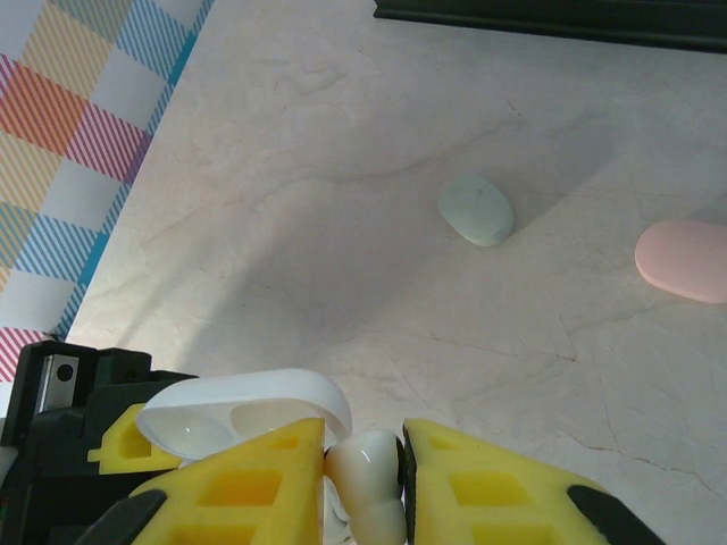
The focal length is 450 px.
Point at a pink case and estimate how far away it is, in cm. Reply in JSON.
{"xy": [679, 252], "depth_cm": 24.8}
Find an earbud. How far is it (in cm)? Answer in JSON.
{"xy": [365, 466], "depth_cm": 9.3}
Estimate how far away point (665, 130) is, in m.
0.290
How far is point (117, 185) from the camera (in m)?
0.695
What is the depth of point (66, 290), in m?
0.690
